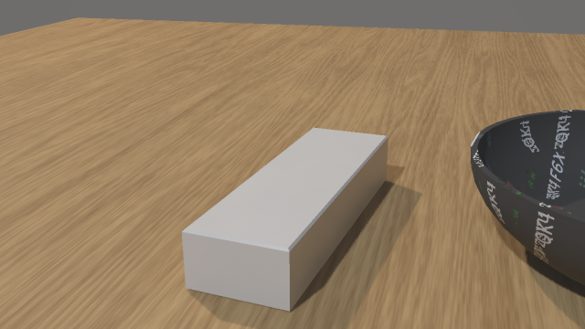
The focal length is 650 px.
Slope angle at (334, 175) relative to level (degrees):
0°
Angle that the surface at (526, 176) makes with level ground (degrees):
45°
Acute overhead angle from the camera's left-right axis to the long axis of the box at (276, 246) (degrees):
68°
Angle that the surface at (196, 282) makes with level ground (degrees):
90°
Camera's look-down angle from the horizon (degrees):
20°
